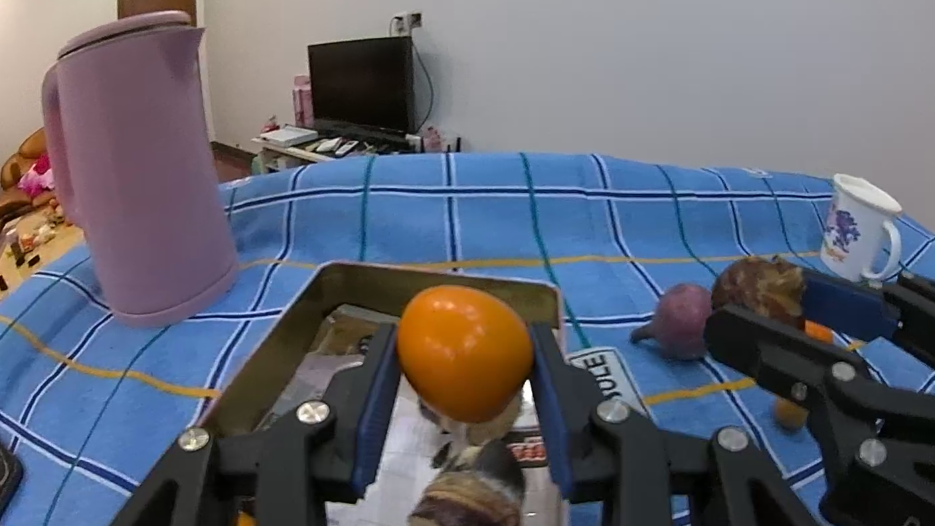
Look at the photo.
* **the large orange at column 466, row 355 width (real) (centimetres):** 3.7
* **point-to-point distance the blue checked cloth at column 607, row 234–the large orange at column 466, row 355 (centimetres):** 31.0
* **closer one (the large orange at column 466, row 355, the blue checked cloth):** large orange
